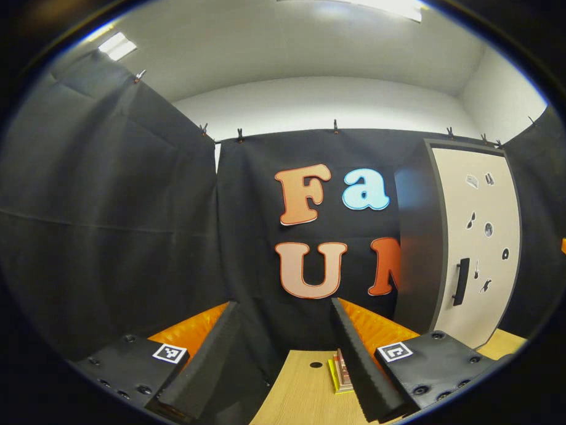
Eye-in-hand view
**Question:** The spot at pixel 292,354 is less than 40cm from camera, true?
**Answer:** nope

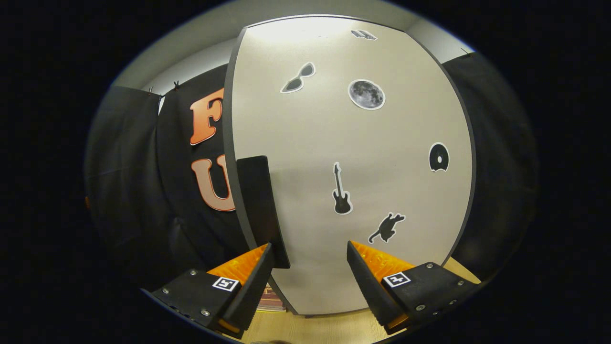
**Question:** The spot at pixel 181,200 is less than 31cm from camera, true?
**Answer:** nope

